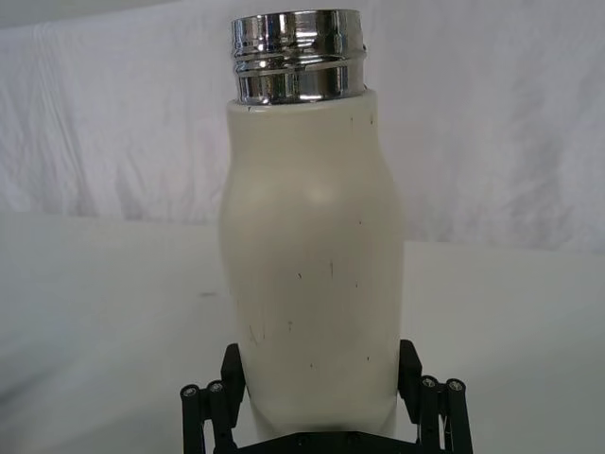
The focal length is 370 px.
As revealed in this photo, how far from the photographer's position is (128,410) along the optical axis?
0.265 metres

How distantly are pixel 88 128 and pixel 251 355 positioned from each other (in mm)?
643

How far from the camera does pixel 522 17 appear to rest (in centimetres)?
39.5

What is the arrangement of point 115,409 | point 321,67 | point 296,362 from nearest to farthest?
point 321,67, point 296,362, point 115,409

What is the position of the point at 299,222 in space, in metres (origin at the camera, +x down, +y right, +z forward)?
(-0.003, -0.002, 0.112)

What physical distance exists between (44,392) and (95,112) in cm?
48.3

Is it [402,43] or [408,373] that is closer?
[408,373]

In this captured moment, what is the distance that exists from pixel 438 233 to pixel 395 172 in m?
0.104

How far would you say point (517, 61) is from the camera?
0.410 metres

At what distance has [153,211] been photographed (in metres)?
0.659

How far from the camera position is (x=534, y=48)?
0.402 m

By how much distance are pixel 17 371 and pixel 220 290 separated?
18.7cm

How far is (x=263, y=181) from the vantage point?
11.4 centimetres

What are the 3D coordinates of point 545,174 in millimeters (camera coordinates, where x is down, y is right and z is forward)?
(-71, 290, 446)

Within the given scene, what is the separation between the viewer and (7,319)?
38.7cm

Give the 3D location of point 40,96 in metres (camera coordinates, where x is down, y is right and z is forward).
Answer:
(-0.236, -0.458, 0.636)

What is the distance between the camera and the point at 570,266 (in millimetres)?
398

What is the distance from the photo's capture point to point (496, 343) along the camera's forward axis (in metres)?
0.299

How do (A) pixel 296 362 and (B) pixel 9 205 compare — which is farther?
(B) pixel 9 205

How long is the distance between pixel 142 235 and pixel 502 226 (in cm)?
52.2

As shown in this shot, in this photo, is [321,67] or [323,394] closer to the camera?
[321,67]

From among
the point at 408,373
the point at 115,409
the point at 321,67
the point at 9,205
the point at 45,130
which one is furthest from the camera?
the point at 9,205

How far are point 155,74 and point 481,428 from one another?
0.588 m
